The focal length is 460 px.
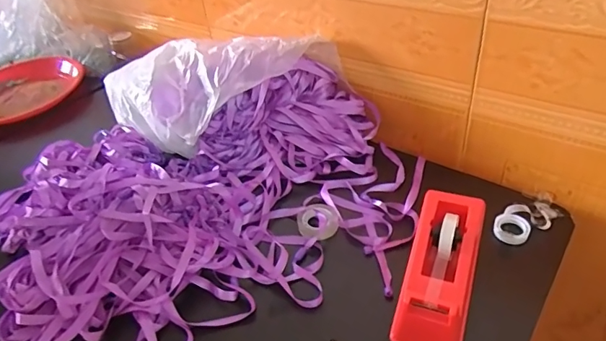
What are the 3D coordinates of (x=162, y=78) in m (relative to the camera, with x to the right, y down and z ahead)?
(-0.198, -0.130, 0.644)

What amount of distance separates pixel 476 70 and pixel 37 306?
0.543 metres

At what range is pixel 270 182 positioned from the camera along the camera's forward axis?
0.604m

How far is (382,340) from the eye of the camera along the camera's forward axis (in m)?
0.437

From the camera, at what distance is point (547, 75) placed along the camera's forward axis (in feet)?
1.637

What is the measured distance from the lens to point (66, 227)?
1.766 ft

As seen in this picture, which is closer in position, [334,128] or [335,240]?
[335,240]

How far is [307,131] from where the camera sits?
25.05 inches

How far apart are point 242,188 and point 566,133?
39.4cm

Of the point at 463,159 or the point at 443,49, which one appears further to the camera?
the point at 463,159

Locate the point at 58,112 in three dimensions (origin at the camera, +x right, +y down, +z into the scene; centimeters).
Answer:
(-46.3, -11.0, 86.6)

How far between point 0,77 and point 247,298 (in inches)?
35.60

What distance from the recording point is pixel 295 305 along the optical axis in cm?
46.7

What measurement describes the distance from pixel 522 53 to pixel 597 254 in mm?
288

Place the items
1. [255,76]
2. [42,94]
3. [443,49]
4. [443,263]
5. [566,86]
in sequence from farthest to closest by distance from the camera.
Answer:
[42,94] → [255,76] → [443,49] → [566,86] → [443,263]

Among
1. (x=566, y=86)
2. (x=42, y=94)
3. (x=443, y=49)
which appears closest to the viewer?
(x=566, y=86)

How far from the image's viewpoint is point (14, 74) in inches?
40.54

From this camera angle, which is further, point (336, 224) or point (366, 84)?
point (366, 84)

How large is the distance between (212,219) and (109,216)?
0.116m

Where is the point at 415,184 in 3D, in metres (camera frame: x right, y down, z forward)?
(0.142, 0.018, 0.572)

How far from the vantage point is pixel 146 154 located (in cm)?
64.8

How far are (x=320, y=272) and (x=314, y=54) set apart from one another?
0.335m

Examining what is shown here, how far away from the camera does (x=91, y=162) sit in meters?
0.615
